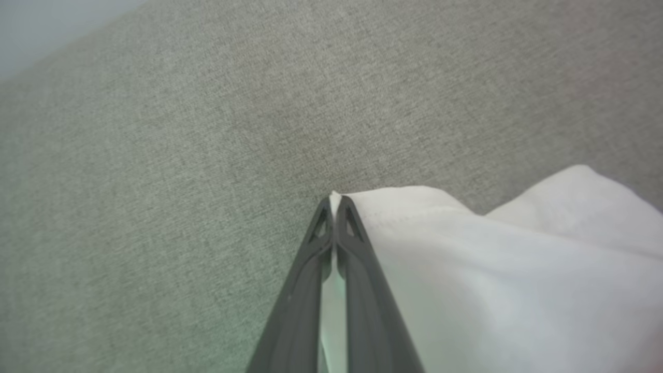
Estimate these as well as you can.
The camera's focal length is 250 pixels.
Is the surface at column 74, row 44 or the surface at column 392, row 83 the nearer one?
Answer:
The surface at column 392, row 83.
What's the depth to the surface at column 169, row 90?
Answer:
11.3cm.
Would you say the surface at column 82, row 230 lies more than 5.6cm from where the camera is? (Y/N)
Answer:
Y.
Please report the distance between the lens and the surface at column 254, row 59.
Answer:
11.1cm.
